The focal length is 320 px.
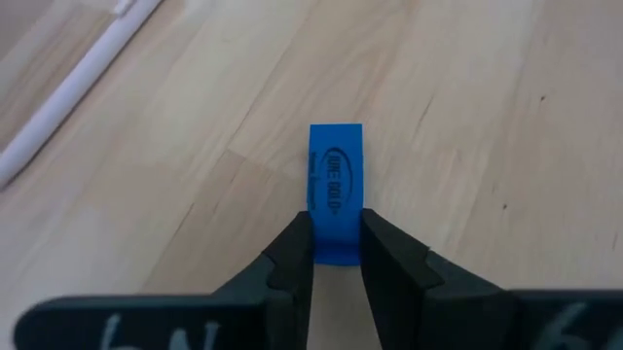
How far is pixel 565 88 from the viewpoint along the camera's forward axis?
114 millimetres

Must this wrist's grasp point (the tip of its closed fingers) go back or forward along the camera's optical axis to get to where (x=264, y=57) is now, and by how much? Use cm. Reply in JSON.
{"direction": "forward", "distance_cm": 2.5}

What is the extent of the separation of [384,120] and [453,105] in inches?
1.01

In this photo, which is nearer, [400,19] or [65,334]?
[65,334]

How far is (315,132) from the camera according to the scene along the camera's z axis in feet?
0.372

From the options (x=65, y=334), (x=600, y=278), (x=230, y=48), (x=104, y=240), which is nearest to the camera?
(x=65, y=334)

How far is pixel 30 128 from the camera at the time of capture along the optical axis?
5.40 inches

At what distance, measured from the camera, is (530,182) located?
105mm

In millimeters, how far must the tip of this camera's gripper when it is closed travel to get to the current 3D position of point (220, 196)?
46

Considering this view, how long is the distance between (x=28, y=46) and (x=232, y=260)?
153 mm

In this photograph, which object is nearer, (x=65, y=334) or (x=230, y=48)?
(x=65, y=334)

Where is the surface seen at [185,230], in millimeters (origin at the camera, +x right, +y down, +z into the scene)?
(-45, 20, 114)

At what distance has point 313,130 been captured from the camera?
11.4cm

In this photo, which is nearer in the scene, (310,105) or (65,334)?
(65,334)

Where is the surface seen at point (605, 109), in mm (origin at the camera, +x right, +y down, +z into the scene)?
(103, -23, 110)

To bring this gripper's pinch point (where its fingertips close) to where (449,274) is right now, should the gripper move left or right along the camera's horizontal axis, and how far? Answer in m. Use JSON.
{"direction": "right", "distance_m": 0.018}

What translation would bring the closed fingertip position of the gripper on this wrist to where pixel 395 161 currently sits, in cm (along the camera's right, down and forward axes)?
(2.0, -2.3, 0.3)

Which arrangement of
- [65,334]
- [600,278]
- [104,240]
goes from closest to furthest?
[65,334] → [600,278] → [104,240]

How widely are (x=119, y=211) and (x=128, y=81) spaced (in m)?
0.060

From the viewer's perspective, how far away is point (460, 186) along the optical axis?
0.107 m

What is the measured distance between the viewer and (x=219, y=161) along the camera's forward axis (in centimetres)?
12.1

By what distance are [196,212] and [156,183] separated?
0.021 m

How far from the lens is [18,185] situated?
0.129 meters

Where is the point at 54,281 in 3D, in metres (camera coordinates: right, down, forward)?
(-0.093, 0.039, 0.114)

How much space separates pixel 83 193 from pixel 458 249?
5.53 inches

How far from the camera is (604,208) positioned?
0.099 m
